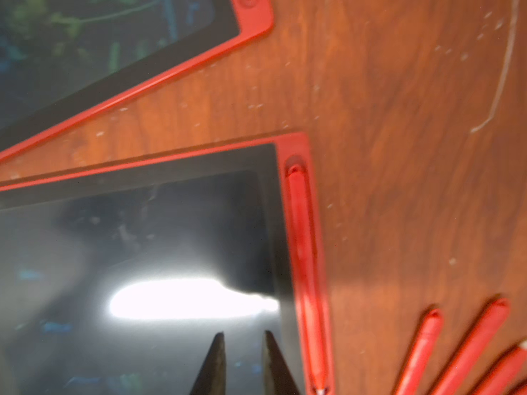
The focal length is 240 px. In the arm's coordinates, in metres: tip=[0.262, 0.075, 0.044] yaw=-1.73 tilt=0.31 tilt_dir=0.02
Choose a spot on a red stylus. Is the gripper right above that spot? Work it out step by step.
Red stylus: at (432, 322)
Going straight down, the gripper lands at: (253, 301)
Error right in the image ≈ 0.091 m
Error up in the image ≈ -0.006 m
Image right, in the arm's axes = (cos(yaw), sin(yaw)) = (cos(-1.73), sin(-1.73)) = (-0.159, -0.987)
Image up, in the arm's axes = (-sin(yaw), cos(yaw)) = (0.987, -0.159)
Move = error right · image right + error up · image up = 0.091 · (-0.159, -0.987) + (-0.006) · (0.987, -0.159) = (-0.020, -0.089) m
Goal = tip + move = (0.262, 0.075) + (-0.020, -0.089) = (0.242, -0.014) m
Distance to move = √((-0.020)² + (-0.089)²) = 0.091 m
Lined up (within 0.02 m)? 0.091 ≥ 0.02, so no
